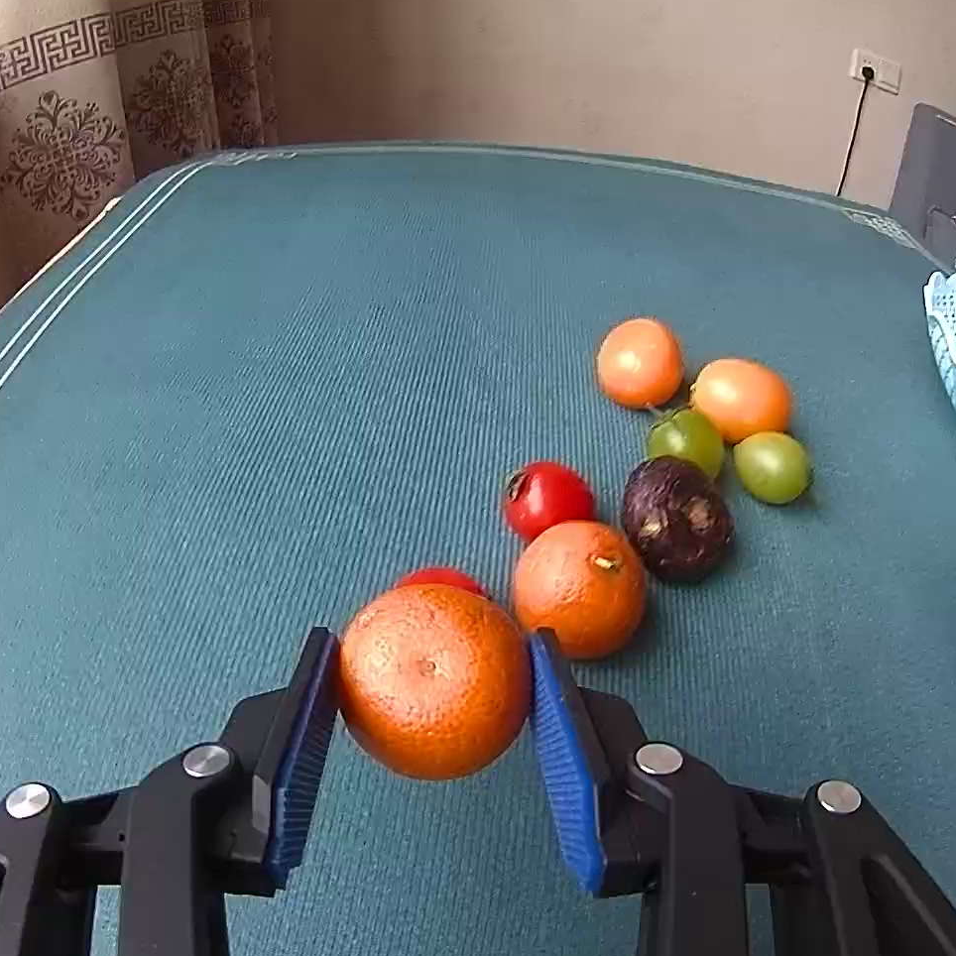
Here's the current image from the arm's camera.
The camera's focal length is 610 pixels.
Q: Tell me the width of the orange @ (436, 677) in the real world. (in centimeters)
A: approximately 3.4 centimeters
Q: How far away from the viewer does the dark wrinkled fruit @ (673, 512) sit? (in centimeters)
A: approximately 18.2 centimeters
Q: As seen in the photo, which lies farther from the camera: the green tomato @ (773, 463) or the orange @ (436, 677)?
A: the green tomato
